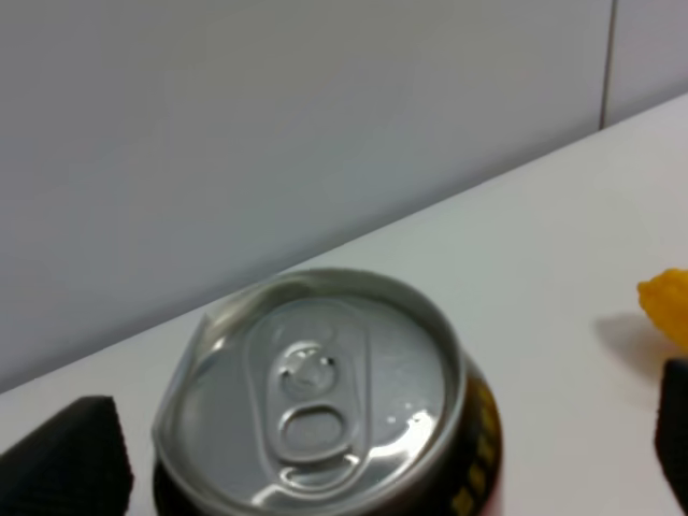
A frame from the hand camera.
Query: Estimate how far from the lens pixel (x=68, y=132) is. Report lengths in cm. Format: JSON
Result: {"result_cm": 36.5}
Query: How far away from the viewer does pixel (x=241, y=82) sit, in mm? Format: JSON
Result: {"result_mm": 398}
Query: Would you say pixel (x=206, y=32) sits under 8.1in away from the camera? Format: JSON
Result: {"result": false}
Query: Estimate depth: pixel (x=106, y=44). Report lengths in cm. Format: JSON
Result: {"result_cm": 35.0}
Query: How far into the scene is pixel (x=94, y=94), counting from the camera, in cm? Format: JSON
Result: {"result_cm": 36.1}
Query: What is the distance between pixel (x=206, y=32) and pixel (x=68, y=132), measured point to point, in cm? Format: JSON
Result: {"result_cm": 9.5}
